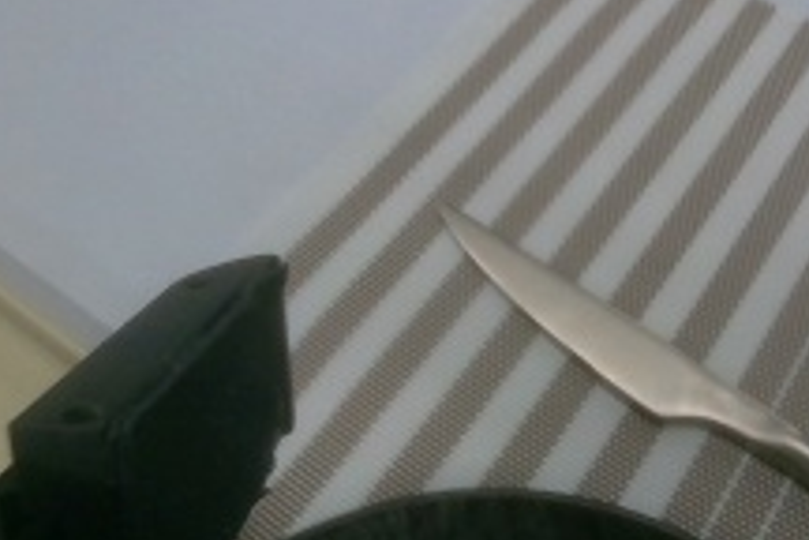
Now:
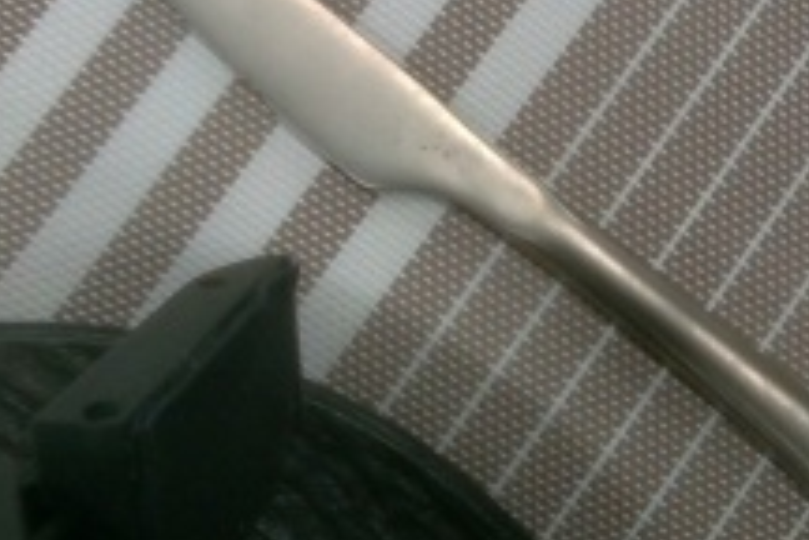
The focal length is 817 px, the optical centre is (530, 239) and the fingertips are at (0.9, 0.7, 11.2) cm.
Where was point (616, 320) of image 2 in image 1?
out of view
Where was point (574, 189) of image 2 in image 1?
[787, 417]
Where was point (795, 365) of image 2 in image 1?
out of view
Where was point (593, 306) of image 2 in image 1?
out of view
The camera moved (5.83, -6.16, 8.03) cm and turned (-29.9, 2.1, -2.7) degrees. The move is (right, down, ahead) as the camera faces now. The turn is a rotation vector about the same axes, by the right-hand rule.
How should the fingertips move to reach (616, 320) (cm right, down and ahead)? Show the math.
Match in image 1: out of view, so can't triangulate
Depth ≈ 15.3 cm
Right of the camera = (x − centre x) × depth / focal length = (616 − 530) × 15.3 / 817 = 1.6 cm
Down from the camera = (y − centre y) × depth / focal length = (320 − 239) × 15.3 / 817 = 1.5 cm
From the fingertips = (right, down, depth) − fingertips = (1.6, 1.5, 15.3) − (0.9, 0.7, 11.2) = (0.7, 0.8, 4.1) cm
Would the fingertips close on that exact spot? no
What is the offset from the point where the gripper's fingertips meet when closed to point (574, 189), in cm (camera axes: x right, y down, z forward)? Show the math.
Match in image 1: (787, 417)
Lens distortion: small
Corrected for the turn = (787, 417) rotated by (29.9, -2.1, 2.7) degrees = (761, -8)
Shift in y = -8 − 189 = -197 px
Pixels from centre = -8 − 239 = -247 px
Depth = (focal length × move down − pixels from centre × move ahead) / shift = (817 × (-6.16) − (-247) × 8.03) / (-197) = (-5032.72 − (-1983.41)) / (-197) = -3049.31 / (-197) = 15.5 cm
Right of the camera = (x − centre x) × depth / focal length = (574 − 530) × 15.5 / 817 = 0.8 cm
Down from the camera = (y − centre y) × depth / focal length = (189 − 239) × 15.5 / 817 = -0.9 cm
From the fingertips = (right, down, depth) − fingertips = (0.8, -0.9, 15.5) − (0.9, 0.7, 11.2) = (-0.1, -1.6, 4.3) cm
Would the fingertips close on that exact spot? no
